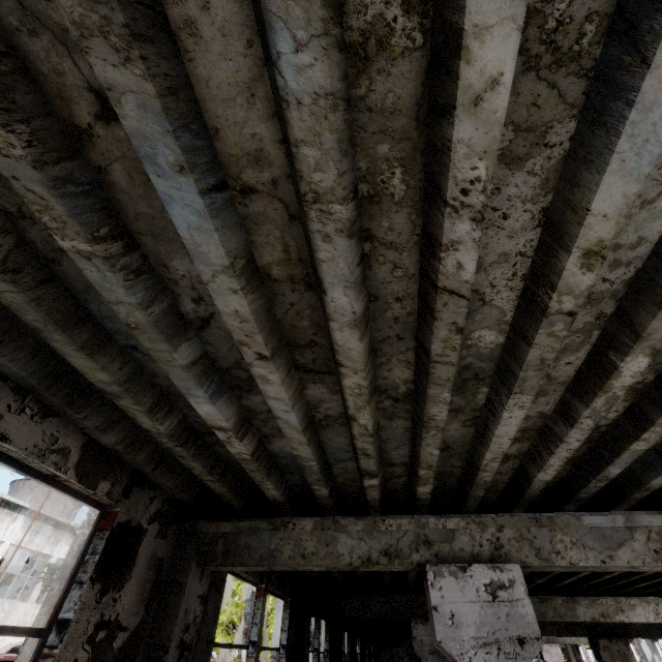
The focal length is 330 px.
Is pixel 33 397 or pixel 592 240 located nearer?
pixel 592 240

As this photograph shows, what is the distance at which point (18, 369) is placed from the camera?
2020mm

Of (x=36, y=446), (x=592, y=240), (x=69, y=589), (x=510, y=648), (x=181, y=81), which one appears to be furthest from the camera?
(x=510, y=648)

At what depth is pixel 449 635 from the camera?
2.74m

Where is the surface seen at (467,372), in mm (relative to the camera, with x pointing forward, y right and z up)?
(2205, 906, -279)

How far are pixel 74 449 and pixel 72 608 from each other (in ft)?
3.69

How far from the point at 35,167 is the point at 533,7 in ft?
5.51

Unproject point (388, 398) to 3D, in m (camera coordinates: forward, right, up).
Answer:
(2.45, 0.42, -0.50)

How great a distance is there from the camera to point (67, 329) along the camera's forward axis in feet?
5.86

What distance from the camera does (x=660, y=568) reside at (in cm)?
302

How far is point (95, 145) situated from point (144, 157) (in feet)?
1.02

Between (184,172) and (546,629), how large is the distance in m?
16.5

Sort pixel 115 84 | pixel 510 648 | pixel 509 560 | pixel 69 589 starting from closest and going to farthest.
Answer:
pixel 115 84
pixel 69 589
pixel 510 648
pixel 509 560

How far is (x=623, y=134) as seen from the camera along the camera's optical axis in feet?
3.44

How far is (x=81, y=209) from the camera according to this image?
4.29 feet

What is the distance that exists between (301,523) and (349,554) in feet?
1.84

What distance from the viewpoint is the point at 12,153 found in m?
1.13

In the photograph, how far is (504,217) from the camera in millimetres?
1428

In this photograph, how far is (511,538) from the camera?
318 cm

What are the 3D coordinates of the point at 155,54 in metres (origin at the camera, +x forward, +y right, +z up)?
(0.98, -0.52, 0.82)

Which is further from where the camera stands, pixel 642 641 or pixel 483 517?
pixel 642 641

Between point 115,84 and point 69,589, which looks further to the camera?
point 69,589

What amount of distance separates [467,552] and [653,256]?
2997mm
